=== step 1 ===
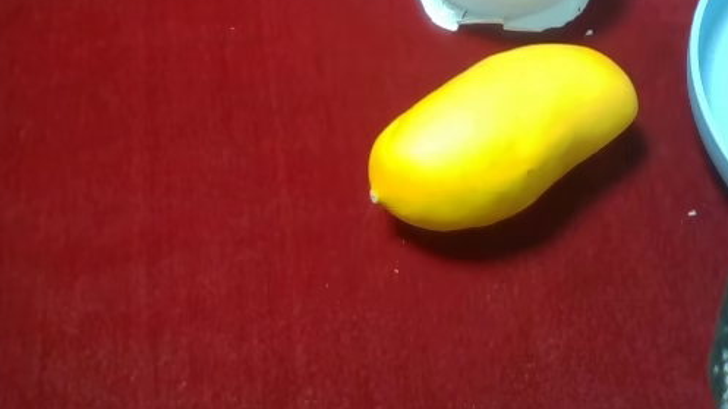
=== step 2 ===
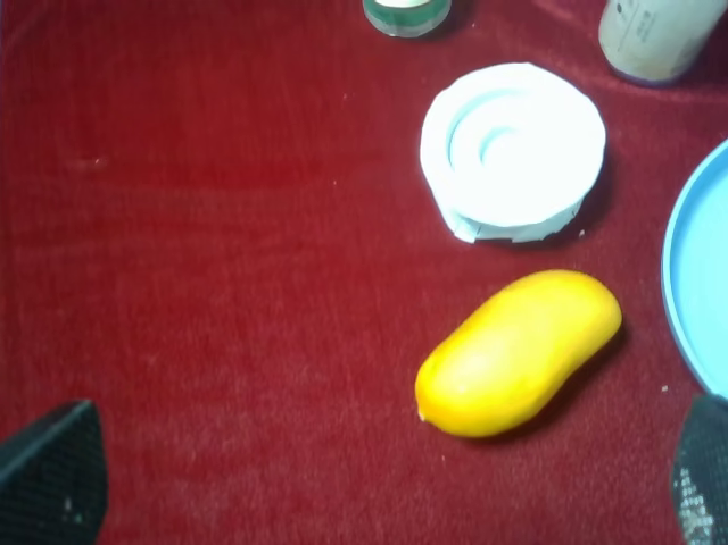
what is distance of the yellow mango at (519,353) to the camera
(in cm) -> 34.5
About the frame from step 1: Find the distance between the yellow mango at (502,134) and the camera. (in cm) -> 34.2
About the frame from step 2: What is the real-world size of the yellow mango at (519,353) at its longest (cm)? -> 11.4
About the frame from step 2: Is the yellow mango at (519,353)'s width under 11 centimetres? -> yes
